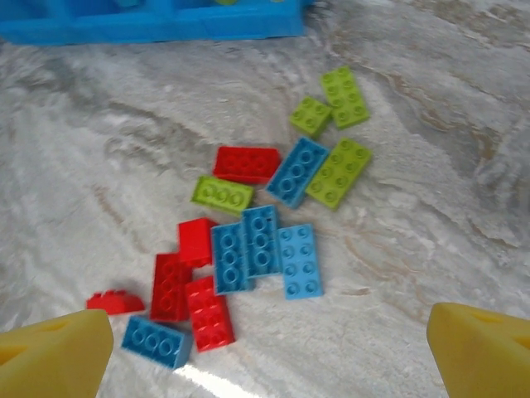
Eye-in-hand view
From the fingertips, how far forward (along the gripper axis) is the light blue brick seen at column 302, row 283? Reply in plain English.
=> Looks like 15.1 centimetres.
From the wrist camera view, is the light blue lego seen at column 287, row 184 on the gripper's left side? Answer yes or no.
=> No.
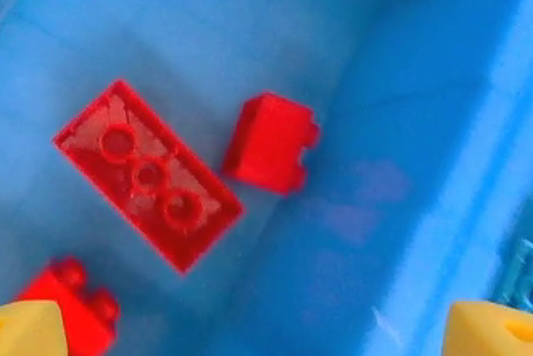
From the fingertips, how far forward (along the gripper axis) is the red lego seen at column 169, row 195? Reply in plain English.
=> Looks like 11.3 centimetres.
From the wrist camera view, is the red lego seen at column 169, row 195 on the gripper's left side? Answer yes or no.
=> Yes.
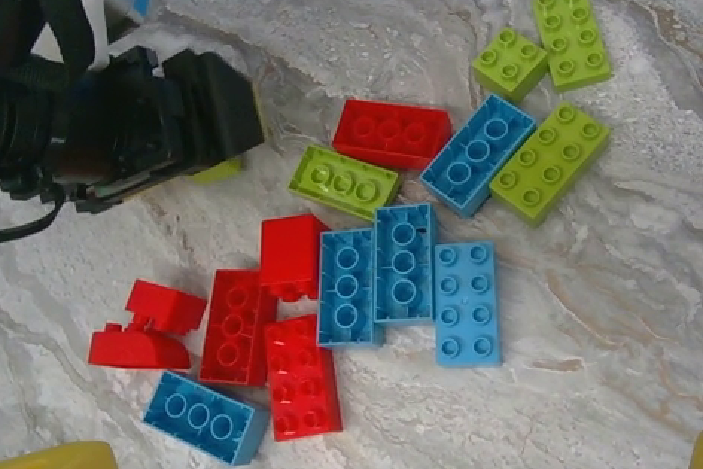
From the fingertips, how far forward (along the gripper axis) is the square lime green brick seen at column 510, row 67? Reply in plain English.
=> Looks like 27.0 centimetres.
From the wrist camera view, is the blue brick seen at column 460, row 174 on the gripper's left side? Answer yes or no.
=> No.
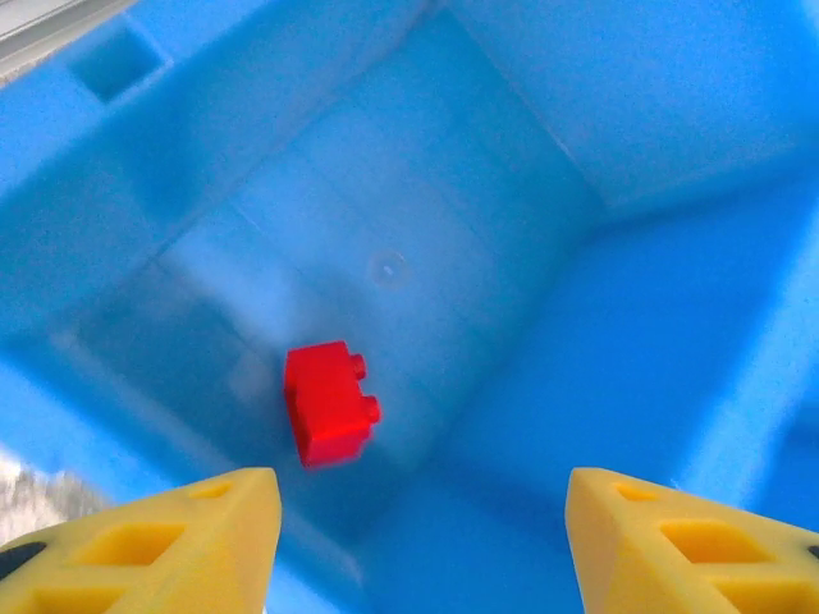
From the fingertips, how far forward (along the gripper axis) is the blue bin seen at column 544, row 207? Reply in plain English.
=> Looks like 16.9 centimetres.
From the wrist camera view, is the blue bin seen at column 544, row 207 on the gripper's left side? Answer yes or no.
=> No.
